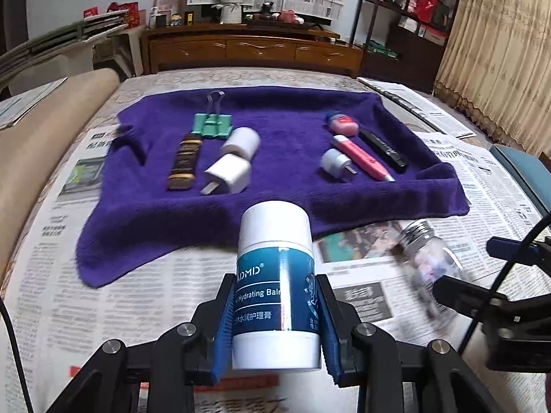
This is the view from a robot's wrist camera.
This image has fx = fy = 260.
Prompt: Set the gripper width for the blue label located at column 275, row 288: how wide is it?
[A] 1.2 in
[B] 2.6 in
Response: [A] 1.2 in

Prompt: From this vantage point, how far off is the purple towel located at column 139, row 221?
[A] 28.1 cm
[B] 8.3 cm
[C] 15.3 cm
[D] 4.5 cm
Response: [C] 15.3 cm

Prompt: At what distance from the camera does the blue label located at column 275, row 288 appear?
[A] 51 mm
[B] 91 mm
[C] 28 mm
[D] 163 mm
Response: [B] 91 mm

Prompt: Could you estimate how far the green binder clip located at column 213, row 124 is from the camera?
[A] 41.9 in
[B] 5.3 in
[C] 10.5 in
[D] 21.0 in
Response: [C] 10.5 in

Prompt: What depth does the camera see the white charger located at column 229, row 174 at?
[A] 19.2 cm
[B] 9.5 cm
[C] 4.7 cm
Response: [A] 19.2 cm

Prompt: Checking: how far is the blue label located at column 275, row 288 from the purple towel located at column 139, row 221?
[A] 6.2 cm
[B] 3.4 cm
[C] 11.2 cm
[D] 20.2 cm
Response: [C] 11.2 cm

